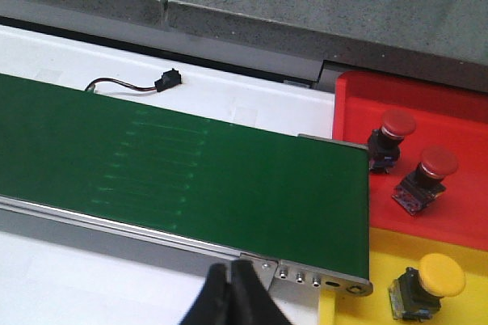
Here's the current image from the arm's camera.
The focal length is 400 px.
- How long is a straight line from the fingertips to the red button @ (438,161), in cm? A rough figure will do.
= 36
